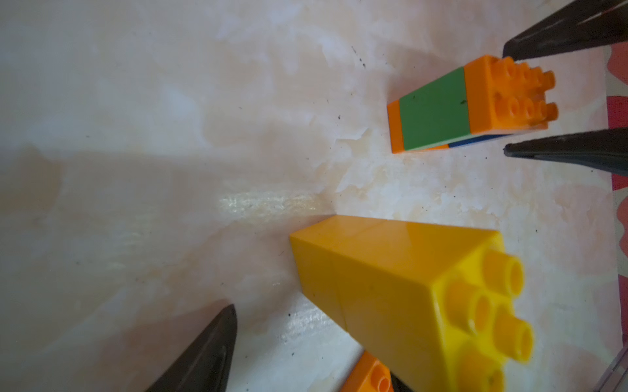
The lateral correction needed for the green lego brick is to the right.
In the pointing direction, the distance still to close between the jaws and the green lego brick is 0.064 metres.
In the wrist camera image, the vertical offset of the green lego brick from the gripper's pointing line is 0.072 metres up.
